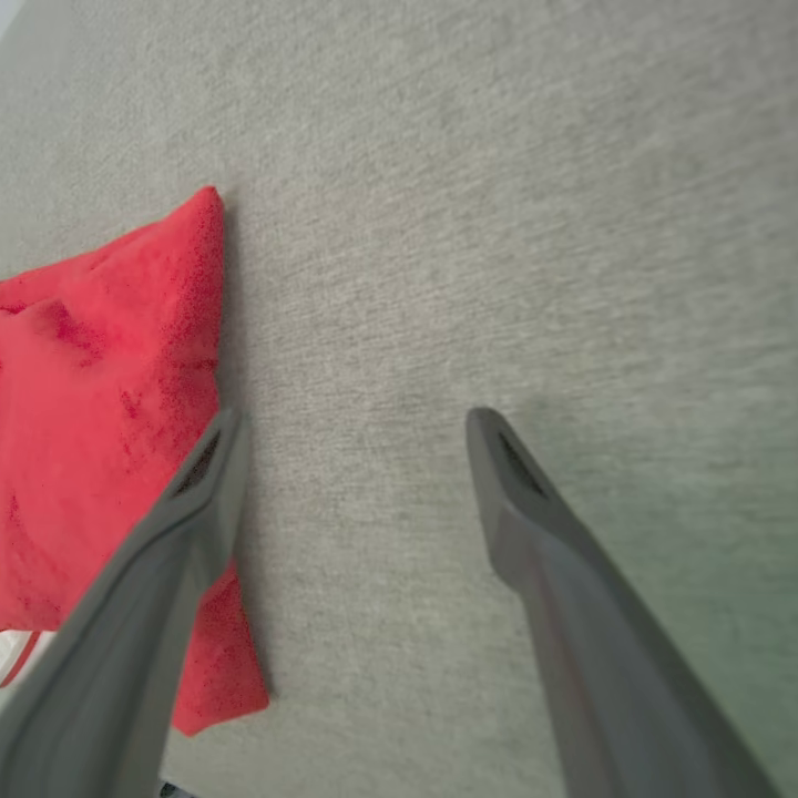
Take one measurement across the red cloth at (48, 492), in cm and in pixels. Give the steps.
Real size ≈ 14.4 cm
Edge pixels: (47, 266), (49, 628)
Size in pixels = sqrt((49 - 47)^2 + (628 - 266)^2) = 362 px
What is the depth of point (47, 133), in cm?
27.6
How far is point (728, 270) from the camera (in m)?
0.092
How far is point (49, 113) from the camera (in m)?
0.280
